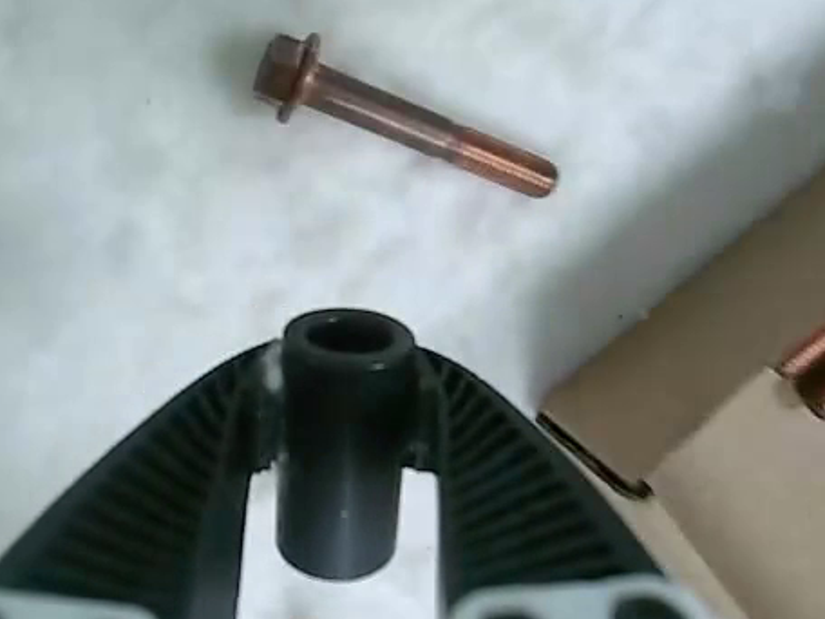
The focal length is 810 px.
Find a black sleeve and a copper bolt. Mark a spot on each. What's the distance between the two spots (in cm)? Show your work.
Black sleeve: at (348, 451), depth ≈ 12.3 cm
Copper bolt: at (404, 131), depth ≈ 18.2 cm
Gap in the image plane ≈ 5.8 cm
Depth gap = 18.2 − 12.3 = 5.9 cm
Straight-line distance = √(gap in the image plane² + depth gap²) = √(5.8² + 5.9²) = 8.3 cm
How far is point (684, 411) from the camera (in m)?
0.173
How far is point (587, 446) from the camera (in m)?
0.182
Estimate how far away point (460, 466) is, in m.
0.103
